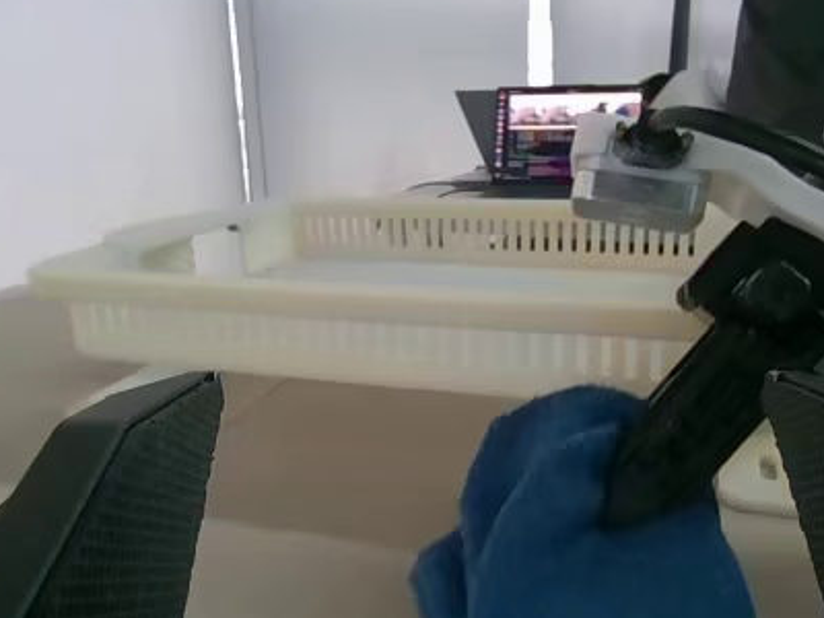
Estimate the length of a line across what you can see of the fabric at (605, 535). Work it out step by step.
Physical size ≈ 8.5 cm
Endpoints: (427, 548), (720, 528)
Size in pixels = √((720 − 427)² + (548 − 528)²) = 294 px
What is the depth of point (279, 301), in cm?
37.5
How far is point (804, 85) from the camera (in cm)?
88.9
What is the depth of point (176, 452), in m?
0.086
